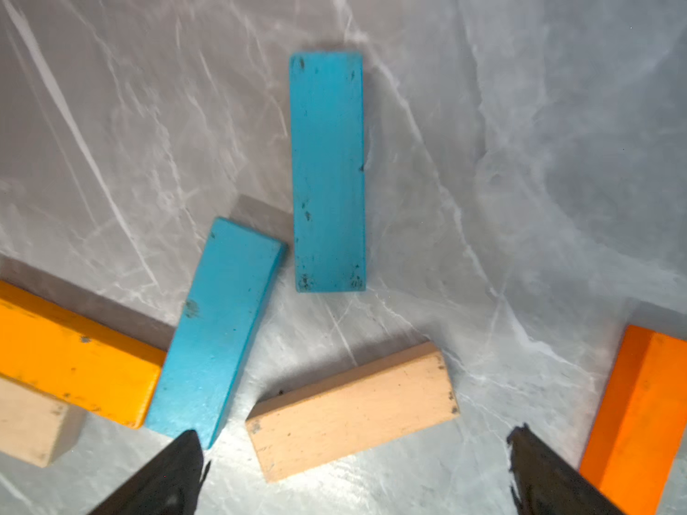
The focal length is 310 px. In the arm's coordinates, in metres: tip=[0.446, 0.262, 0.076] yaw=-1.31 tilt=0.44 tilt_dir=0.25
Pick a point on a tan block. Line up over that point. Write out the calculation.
Tan block: pixel (353, 411)
Where the gripper would land: (358, 392)
Error right in the image ~ -0.002 m
Error up in the image ~ -0.009 m
Image right, in the arm's axes = (cos(yaw), sin(yaw)) = (cos(-1.31), sin(-1.31)) = (0.258, -0.966)
Image up, in the arm's axes = (-sin(yaw), cos(yaw)) = (0.966, 0.258)
Move = error right * image right + error up * image up = -0.002 * (0.258, -0.966) + (-0.009) * (0.966, 0.258) = (-0.009, 0.000) m
Goal = tip + move = (0.446, 0.262) + (-0.009, 0.000) = (0.437, 0.262) m
Length of the move = sqrt((-0.009)**2 + 0.000**2) = 0.009 m
Lined up before moving (within 0.02 m)? 0.009 < 0.02, so yes
